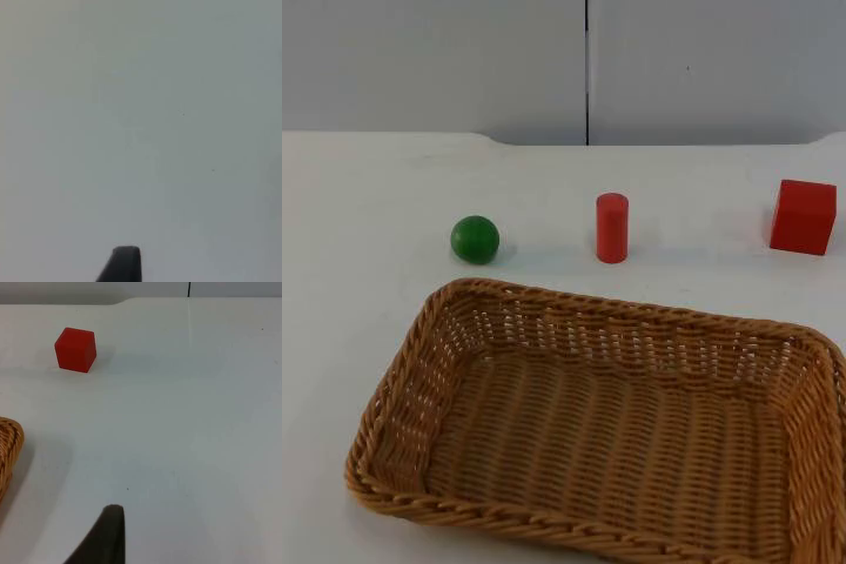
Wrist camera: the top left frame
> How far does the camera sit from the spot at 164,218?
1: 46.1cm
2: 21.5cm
1
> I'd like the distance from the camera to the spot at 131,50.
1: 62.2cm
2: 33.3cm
1
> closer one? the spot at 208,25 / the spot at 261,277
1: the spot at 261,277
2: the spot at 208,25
1
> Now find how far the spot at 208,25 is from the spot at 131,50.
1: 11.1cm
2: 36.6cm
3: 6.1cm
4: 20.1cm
1
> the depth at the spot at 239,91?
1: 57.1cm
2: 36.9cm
1
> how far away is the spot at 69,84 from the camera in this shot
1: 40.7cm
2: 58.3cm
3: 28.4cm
2
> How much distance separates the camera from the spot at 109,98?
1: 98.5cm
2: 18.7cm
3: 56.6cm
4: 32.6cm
3
